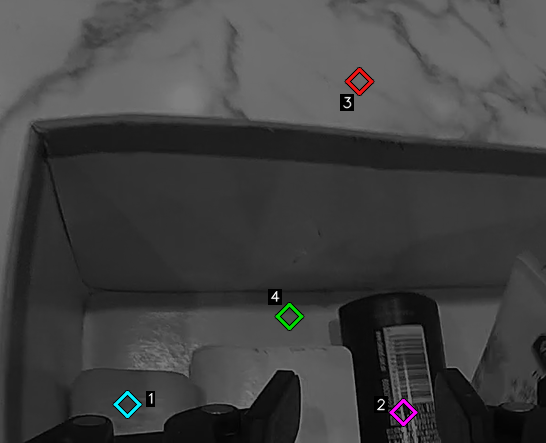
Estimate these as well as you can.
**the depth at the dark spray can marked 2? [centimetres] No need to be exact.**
18

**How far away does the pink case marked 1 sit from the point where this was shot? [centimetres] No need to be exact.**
16

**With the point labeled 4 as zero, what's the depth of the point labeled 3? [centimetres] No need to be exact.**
8

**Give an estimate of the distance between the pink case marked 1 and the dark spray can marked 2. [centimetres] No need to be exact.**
9

